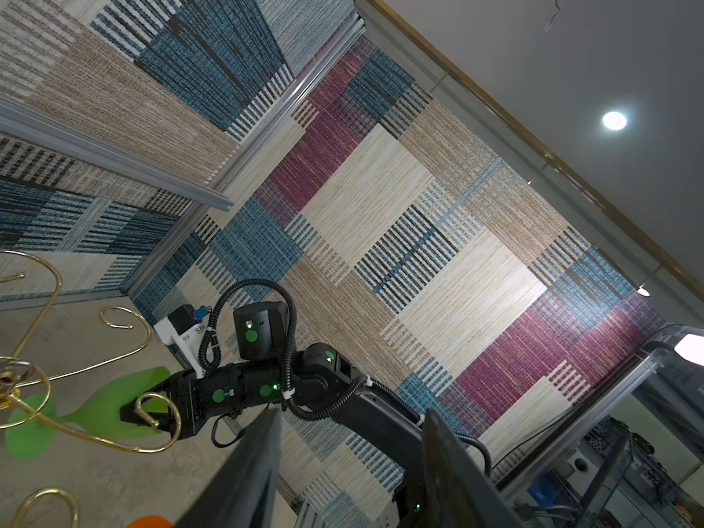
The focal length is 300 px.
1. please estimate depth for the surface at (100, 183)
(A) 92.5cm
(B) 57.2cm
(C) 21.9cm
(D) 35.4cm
B
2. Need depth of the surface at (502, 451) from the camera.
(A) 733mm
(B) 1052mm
A
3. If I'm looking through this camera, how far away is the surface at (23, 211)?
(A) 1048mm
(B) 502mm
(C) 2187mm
B
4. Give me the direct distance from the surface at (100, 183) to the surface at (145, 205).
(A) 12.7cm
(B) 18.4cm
A
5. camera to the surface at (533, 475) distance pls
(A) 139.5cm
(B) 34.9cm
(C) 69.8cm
C
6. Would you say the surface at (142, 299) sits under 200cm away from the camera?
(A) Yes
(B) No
A
